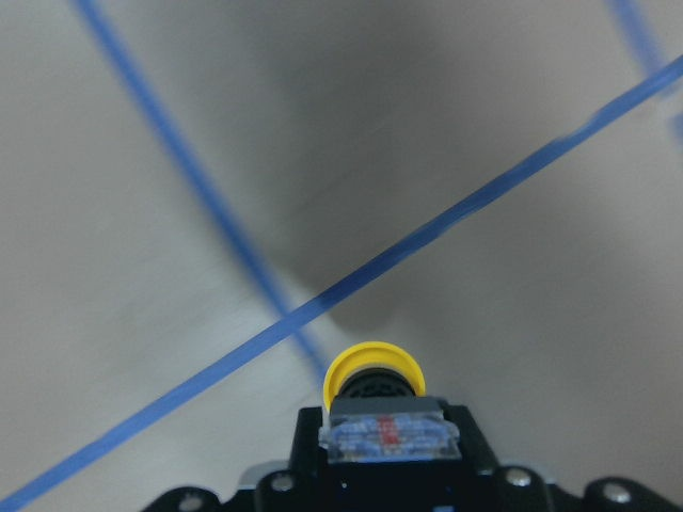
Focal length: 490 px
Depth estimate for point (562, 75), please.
273 millimeters

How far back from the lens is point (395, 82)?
265 millimeters

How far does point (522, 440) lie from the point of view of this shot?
292 millimeters

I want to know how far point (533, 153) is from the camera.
276 millimeters

